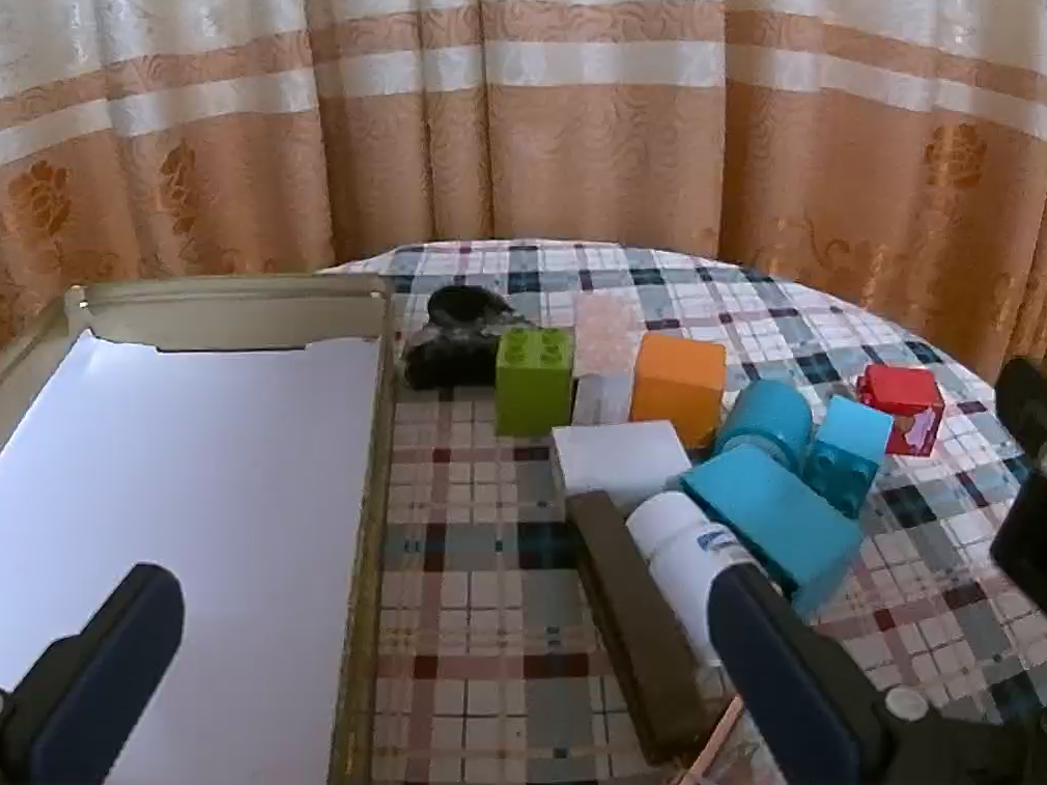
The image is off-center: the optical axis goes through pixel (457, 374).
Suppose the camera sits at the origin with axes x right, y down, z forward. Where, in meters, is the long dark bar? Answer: [0.057, 0.071, 0.172]
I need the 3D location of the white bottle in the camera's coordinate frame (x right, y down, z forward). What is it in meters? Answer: [0.073, 0.054, 0.181]
